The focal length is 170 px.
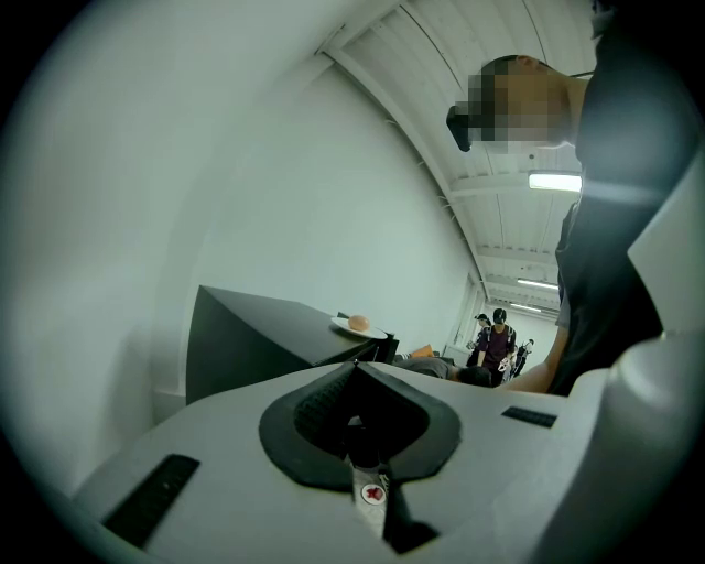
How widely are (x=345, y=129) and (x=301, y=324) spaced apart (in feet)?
4.436

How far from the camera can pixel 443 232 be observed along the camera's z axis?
2057 mm

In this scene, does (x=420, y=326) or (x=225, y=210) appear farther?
(x=420, y=326)

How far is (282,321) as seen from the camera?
0.296 meters

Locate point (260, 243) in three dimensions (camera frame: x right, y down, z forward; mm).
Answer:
(-473, -192, 776)

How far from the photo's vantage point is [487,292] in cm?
405.7

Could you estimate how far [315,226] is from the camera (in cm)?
95.8

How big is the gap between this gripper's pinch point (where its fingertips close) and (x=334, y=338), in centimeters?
19.7

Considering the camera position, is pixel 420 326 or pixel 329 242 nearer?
pixel 329 242

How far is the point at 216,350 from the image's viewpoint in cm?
24.2

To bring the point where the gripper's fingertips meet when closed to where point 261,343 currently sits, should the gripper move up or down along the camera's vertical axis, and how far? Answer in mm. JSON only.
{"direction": "down", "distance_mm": 28}

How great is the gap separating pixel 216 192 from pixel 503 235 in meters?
3.560

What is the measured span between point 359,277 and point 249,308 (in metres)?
0.979

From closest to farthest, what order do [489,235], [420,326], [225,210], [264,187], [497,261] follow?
[225,210] < [264,187] < [420,326] < [489,235] < [497,261]

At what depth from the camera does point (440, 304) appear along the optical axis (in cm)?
228.3

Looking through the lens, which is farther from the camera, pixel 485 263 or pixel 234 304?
pixel 485 263

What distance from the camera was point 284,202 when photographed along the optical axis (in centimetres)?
81.9

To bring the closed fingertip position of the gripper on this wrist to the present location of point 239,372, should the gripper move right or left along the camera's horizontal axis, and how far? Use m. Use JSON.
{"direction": "left", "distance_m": 0.184}

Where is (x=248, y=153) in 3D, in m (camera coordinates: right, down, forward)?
(-0.524, -0.642, 0.629)

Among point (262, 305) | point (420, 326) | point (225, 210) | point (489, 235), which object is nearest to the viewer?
point (262, 305)

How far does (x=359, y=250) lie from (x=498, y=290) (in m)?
4.931

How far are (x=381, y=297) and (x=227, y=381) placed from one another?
128.6 cm

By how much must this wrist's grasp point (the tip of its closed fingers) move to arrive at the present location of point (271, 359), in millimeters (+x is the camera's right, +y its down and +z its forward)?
(-111, 46, 77)

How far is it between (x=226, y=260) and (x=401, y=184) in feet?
4.961

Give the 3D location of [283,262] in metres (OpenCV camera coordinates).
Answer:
(-0.382, -0.104, 0.873)

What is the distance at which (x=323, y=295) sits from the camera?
1062 mm

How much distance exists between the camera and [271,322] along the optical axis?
26.3 cm
